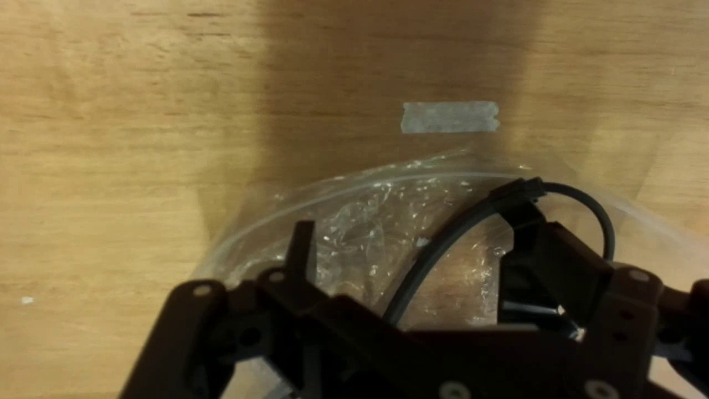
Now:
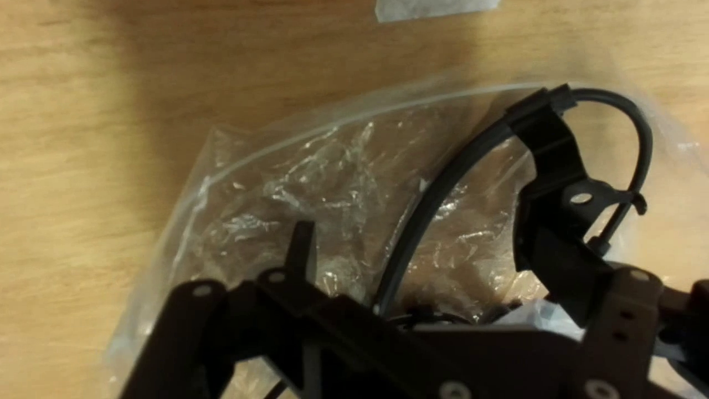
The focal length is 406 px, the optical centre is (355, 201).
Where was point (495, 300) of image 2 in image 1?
hidden
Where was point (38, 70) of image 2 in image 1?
[157, 142]
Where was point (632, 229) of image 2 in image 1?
hidden
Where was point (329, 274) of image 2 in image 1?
hidden
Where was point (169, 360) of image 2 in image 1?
on the gripper
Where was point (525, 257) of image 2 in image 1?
moved
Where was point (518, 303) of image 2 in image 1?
hidden
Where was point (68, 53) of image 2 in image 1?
[180, 133]
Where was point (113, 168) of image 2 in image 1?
[191, 213]
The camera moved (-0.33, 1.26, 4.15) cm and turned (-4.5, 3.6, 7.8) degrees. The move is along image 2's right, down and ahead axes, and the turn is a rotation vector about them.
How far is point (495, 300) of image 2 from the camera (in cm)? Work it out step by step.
In image 1: hidden, so can't triangulate
Depth by eye ≈ 20.9 cm
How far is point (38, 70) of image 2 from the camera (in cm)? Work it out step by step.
In image 1: (157, 142)
Lens distortion: small
Without the rotation = (157, 142) rotated by (4.5, -3.6, -7.8) degrees = (113, 137)
Shift in x = 113 - 38 = 75 px
Pixels from centre = 113 - 355 = -242 px
Depth = (focal length * move right - pixels from centre * move ahead) / shift = (406 * (-0.33) - (-242) * 4.15) / 75 = (-133.98 - (-1004.3)) / 75 = 870.32 / 75 = 11.6 cm
